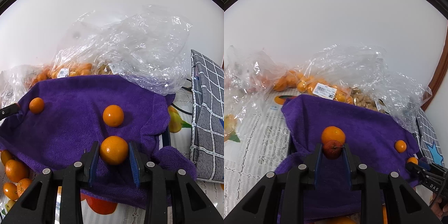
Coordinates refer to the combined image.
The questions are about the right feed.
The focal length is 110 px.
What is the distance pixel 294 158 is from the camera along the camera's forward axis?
11.1 centimetres

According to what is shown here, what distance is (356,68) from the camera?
32.8cm

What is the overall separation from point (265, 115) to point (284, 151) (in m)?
0.091

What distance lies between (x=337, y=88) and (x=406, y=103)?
24.7 centimetres

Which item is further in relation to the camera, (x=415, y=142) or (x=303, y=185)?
(x=415, y=142)

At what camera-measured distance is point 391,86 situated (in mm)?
315

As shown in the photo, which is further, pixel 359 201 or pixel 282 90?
pixel 282 90

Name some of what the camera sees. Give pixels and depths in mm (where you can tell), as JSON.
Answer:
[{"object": "purple towel", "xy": [367, 124], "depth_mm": 269}, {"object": "tabletop", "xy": [230, 165]}, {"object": "orange", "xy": [333, 135], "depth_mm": 164}, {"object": "small red fruit", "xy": [332, 149], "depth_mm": 108}]

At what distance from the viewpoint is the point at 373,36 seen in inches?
12.03

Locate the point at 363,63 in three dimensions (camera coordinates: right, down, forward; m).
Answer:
(0.093, -0.166, 0.326)

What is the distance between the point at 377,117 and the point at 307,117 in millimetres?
187

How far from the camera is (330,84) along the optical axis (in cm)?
29.9

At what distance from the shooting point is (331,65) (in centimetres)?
30.2

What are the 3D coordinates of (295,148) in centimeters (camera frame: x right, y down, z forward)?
(-5.5, 4.9, 13.0)

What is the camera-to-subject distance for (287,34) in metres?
0.252

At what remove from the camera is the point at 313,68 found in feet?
0.932

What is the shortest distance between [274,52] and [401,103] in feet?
1.557

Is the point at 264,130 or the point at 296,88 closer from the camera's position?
the point at 264,130
